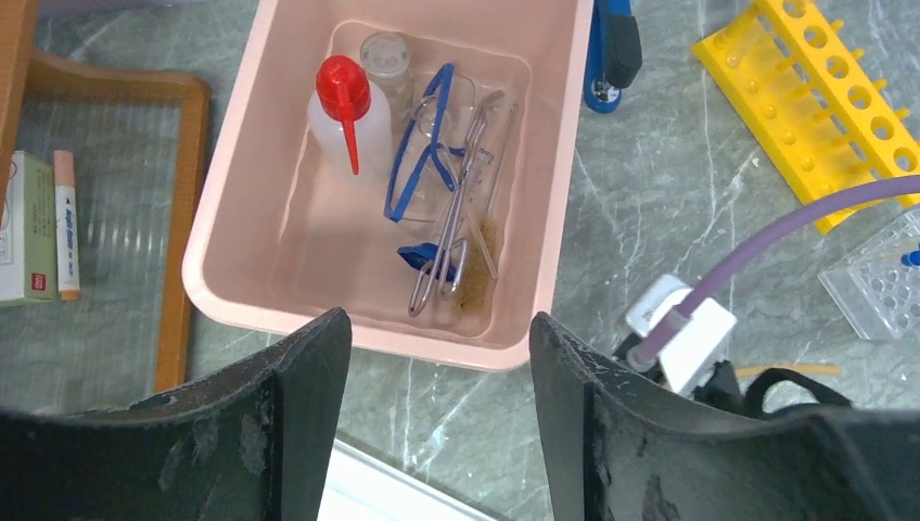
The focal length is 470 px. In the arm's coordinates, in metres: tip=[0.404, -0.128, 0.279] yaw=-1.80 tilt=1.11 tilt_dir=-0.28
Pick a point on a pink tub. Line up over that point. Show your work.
Pink tub: pixel (292, 255)
Spot straight below the gripper: (425, 339)
Gap right in the picture ≈ -0.110 m
Gap up in the picture ≈ 0.075 m
Picture right, in the arm's axes = (cos(yaw), sin(yaw)) = (cos(-1.80), sin(-1.80)) = (-0.227, -0.974)
Picture up, in the arm's axes = (-sin(yaw), cos(yaw)) = (0.974, -0.227)
Move = gap right * picture right + gap up * picture up = -0.110 * (-0.227, -0.974) + 0.075 * (0.974, -0.227) = (0.098, 0.090) m
Target = tip + move = (0.404, -0.128) + (0.098, 0.090) = (0.502, -0.038) m
Length of the move = sqrt(0.098^2 + 0.090^2) = 0.133 m
Lined up before moving (within 0.02 m)? 0.133 >= 0.02, so no
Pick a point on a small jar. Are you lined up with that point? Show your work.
Small jar: pixel (384, 51)
Spot straight below the gripper: (425, 339)
Gap right in the picture ≈ -0.036 m
Gap up in the picture ≈ 0.222 m
Picture right, in the arm's axes = (cos(yaw), sin(yaw)) = (cos(-1.80), sin(-1.80)) = (-0.227, -0.974)
Picture up, in the arm's axes = (-sin(yaw), cos(yaw)) = (0.974, -0.227)
Move = gap right * picture right + gap up * picture up = -0.036 * (-0.227, -0.974) + 0.222 * (0.974, -0.227) = (0.224, -0.015) m
Target = tip + move = (0.404, -0.128) + (0.224, -0.015) = (0.628, -0.143) m
Length of the move = sqrt(0.224^2 + (-0.015)^2) = 0.225 m
Lined up (within 0.02 m)? 0.225 >= 0.02, so no
